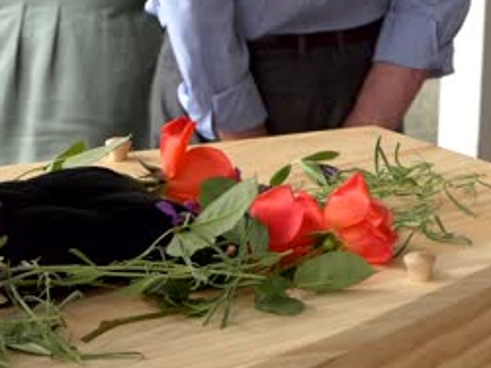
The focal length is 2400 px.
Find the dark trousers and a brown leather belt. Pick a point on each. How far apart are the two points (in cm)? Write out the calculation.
Dark trousers: at (282, 85), depth ≈ 412.9 cm
Brown leather belt: at (319, 38), depth ≈ 411.2 cm
Gap in the image plane ≈ 10.2 cm
Depth gap = 412.9 - 411.2 = 1.7 cm
Straight-line distance = sqrt(gap in the image plane^2 + depth gap^2) = sqrt(10.2^2 + 1.7^2) = 10.3 cm
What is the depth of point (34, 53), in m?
4.524
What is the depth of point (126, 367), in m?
2.595
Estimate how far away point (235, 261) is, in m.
2.772
